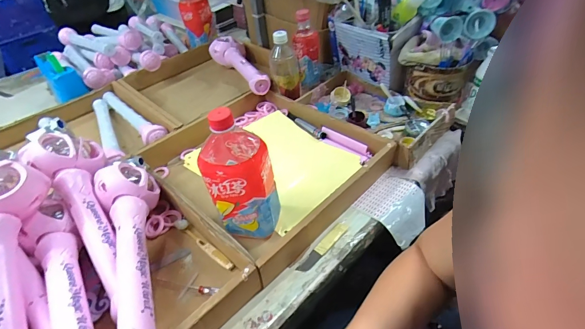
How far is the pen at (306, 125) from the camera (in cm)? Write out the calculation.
Edges: (287, 113), (325, 138)
True size parallel to the image plane: about 10.1 cm
Apparent size = sqrt((325 - 287)^2 + (138 - 113)^2) = 45 px
Focal length: about 330 px
Distance = focal length * true size / apparent size = 330 * 10.1 / 45 = 74.1 cm
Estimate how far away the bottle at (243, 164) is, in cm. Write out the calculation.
Edges: (219, 107), (252, 238)
True size parallel to the image plane: about 20.0 cm
Apparent size = sqrt((252 - 219)^2 + (238 - 107)^2) = 135 px
Distance = focal length * true size / apparent size = 330 * 20.0 / 135 = 48.9 cm
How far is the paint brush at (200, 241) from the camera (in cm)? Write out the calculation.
Edges: (176, 221), (232, 269)
True size parallel to the image plane: about 11.8 cm
Apparent size = sqrt((232 - 176)^2 + (269 - 221)^2) = 74 px
Distance = focal length * true size / apparent size = 330 * 11.8 / 74 = 52.6 cm
